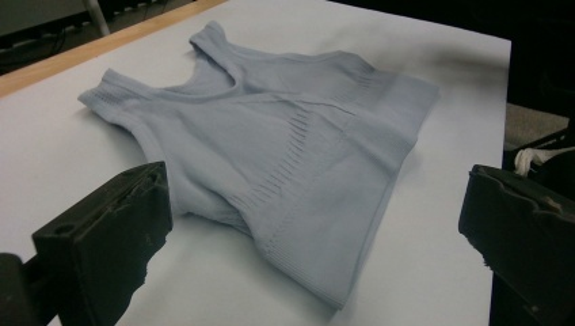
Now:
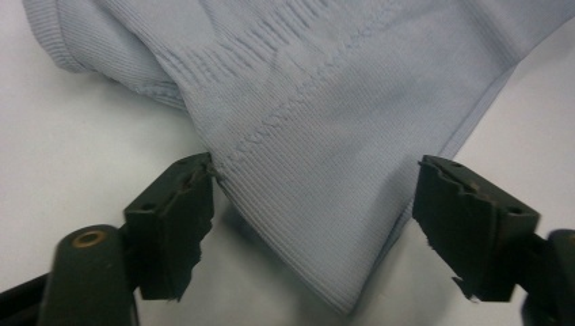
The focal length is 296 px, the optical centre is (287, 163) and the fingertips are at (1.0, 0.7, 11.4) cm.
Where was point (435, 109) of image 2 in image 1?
[362, 202]
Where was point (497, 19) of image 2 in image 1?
[378, 155]
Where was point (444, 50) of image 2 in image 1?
[359, 173]
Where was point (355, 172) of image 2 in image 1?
[331, 238]
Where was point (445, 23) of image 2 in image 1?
[356, 161]
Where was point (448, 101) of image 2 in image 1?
[367, 197]
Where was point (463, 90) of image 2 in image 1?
[374, 190]
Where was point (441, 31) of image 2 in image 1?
[355, 165]
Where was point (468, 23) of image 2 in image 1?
[367, 159]
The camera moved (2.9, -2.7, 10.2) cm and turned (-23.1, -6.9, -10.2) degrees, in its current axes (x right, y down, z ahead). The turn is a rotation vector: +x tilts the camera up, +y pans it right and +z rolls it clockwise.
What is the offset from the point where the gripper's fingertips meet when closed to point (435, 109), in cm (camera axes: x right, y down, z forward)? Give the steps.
Same point in image 1: (362, 202)
Lens distortion: small
Without the rotation = (362, 202) rotated by (23.1, 6.9, 10.2) degrees = (406, 97)
Disparity in x = 406 - 435 = -29 px
Pixels from centre = 406 - 287 = 119 px
Depth = (focal length * move right - pixels from centre * move ahead) / disparity = (296 * 2.9 - 119 * 10.2) / (-29) = (858.4 - 1213.8) / (-29) = -355.4 / (-29) = 12.3 cm
Right of the camera = (x - centre x) * depth / focal length = (435 - 287) * 12.3 / 296 = 6.2 cm
Down from the camera = (y - centre y) * depth / focal length = (109 - 163) * 12.3 / 296 = -2.2 cm
From the fingertips = (right, down, depth) - fingertips = (6.2, -2.2, 12.3) - (1.0, 0.7, 11.4) = (5.2, -2.9, 0.9) cm
Is that point where the fingertips would close? no
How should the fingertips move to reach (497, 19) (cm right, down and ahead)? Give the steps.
Same point in image 1: (378, 155)
Lens distortion: small
Without the rotation = (378, 155) rotated by (23.1, 6.9, 10.2) degrees = (441, 47)
Disparity in x = 441 - 497 = -56 px
Pixels from centre = 441 - 287 = 154 px
Depth = (focal length * move right - pixels from centre * move ahead) / disparity = (296 * 2.9 - 154 * 10.2) / (-56) = (858.4 - 1570.8) / (-56) = -712.4 / (-56) = 12.7 cm
Right of the camera = (x - centre x) * depth / focal length = (497 - 287) * 12.7 / 296 = 9.0 cm
Down from the camera = (y - centre y) * depth / focal length = (19 - 163) * 12.7 / 296 = -6.2 cm
From the fingertips = (right, down, depth) - fingertips = (9.0, -6.2, 12.7) - (1.0, 0.7, 11.4) = (8.0, -6.9, 1.3) cm
Is that point where the fingertips would close? no
